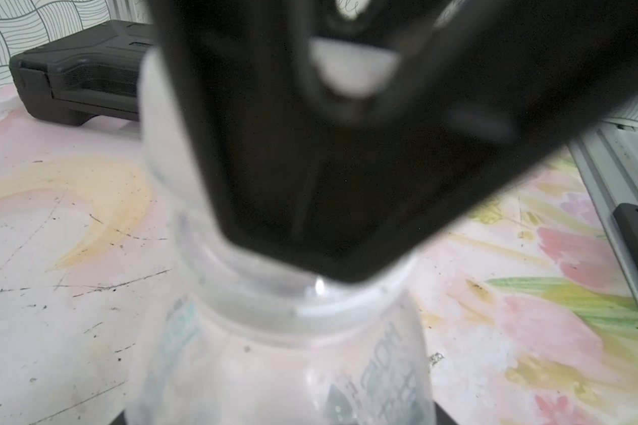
(1) Using the camera on my hand, how far up or down is the black case at [76, 77] from where I point (millimetres)?
Solution: up 58
(2) In the direction the gripper is pointing, how far off is the black case at [76, 77] (millimetres)? Leave out the unit.
Solution: 331
(3) The black case at [76, 77] right of the gripper? Write 1 for yes and 0 for no.
Solution: 0
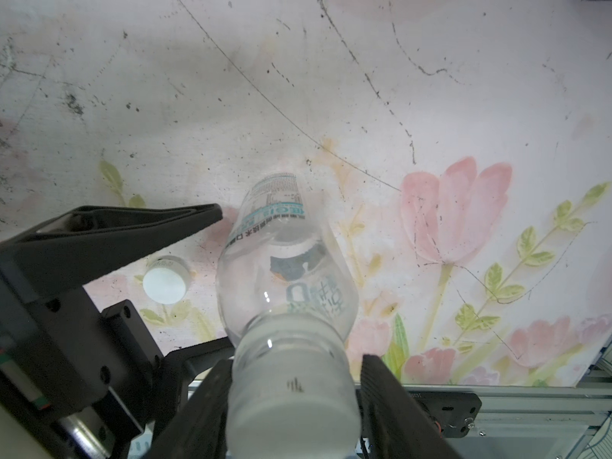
(4) In the direction the gripper is pointing, how far off is the white cap at [167, 274] (millimetres)? Leave out the unit.
Solution: 128
(5) The white cap at [167, 274] right of the gripper? Write 1 for yes and 0 for no.
Solution: 0
